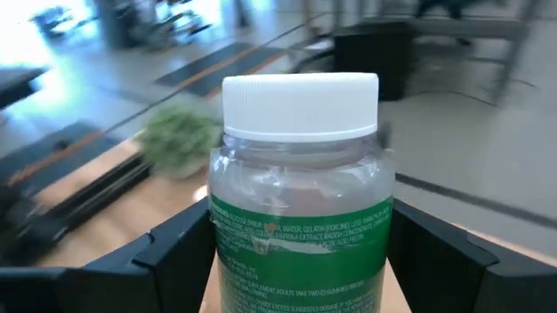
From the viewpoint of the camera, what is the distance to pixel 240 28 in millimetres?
4155

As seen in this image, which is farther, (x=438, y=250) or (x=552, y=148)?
(x=552, y=148)

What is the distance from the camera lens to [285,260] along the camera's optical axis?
77 millimetres

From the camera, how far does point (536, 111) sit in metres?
2.047

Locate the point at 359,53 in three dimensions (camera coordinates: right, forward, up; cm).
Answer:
(57.2, 203.9, 72.4)

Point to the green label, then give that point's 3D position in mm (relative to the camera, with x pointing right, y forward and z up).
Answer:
[237, 262], at (-12, 84, -31)

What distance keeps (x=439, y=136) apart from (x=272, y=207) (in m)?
2.154

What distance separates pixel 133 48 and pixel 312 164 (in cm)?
475.8

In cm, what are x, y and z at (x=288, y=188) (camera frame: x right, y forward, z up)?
(0.3, 7.6, -0.8)

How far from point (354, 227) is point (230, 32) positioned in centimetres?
440.5

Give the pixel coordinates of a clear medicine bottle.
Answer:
[299, 200]

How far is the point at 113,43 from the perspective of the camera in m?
3.954

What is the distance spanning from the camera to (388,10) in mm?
2596

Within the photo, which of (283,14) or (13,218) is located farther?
(283,14)

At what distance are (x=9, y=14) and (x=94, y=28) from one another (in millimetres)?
850

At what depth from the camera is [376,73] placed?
212.6cm

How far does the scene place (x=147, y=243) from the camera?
0.067m

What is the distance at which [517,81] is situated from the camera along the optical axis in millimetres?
2396

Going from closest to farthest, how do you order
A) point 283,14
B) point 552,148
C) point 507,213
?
point 507,213, point 552,148, point 283,14
